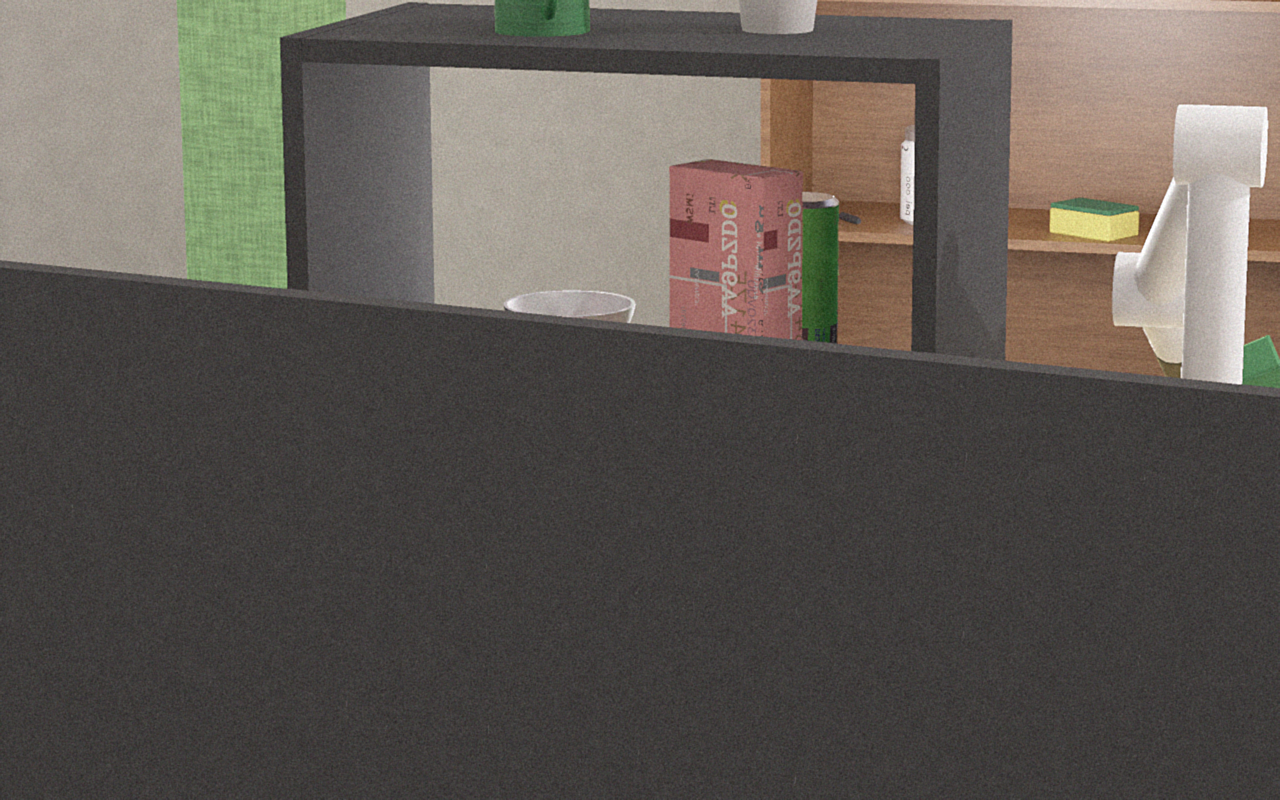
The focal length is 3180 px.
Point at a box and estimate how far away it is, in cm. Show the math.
Position in the image: (736, 248)
Endpoints: (669, 248), (801, 249)
Size in the image = √((801 - 669)² + (249 - 248)²) = 132 px
Real size ≈ 10.1 cm
Depth = focal length × real size / size in the image = 3180 × 10.1 / 132 = 243.3 cm
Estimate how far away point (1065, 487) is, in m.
1.696
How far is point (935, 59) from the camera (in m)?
2.215
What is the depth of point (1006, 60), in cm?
243.9
